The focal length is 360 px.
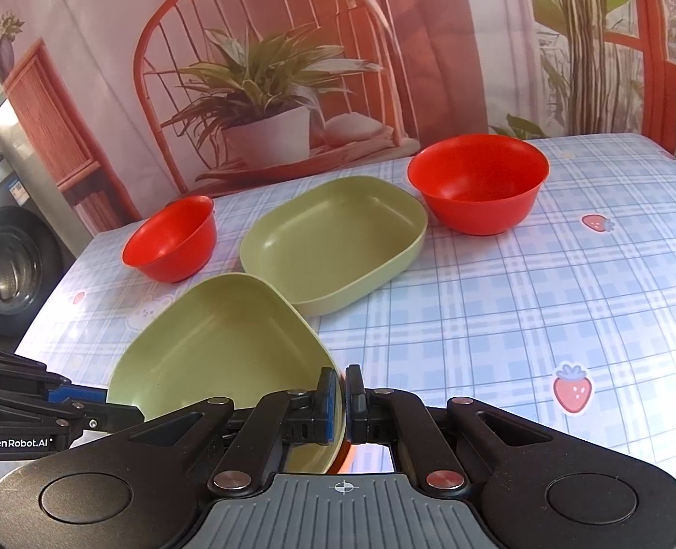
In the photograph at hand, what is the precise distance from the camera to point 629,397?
14.9 cm

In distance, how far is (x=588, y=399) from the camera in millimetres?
160

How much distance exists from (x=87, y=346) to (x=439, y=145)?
430 mm

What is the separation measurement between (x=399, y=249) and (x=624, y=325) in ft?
0.59

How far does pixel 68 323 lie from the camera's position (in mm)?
387

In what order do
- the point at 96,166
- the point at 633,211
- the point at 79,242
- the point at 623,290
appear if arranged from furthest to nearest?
the point at 79,242, the point at 96,166, the point at 633,211, the point at 623,290

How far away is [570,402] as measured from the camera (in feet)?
0.54

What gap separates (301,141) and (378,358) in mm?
410

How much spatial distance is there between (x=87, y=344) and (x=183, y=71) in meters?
0.41

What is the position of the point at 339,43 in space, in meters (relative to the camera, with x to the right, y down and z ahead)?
(0.001, -0.319, 0.424)

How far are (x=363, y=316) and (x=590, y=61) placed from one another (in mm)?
511

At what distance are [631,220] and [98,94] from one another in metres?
0.76

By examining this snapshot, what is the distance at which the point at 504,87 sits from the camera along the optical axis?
1.442 ft

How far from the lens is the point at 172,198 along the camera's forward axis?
2.077 feet

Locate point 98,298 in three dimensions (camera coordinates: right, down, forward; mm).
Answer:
(-317, 29, 403)

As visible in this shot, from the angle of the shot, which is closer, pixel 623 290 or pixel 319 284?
pixel 623 290

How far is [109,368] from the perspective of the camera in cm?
29.7

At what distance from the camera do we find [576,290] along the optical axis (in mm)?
213

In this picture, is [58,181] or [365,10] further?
[58,181]

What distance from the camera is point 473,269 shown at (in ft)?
0.84

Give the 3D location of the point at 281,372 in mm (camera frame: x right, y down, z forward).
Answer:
(-31, 53, 189)

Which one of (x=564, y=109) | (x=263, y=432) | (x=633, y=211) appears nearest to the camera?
(x=263, y=432)

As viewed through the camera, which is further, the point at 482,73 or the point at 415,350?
the point at 482,73
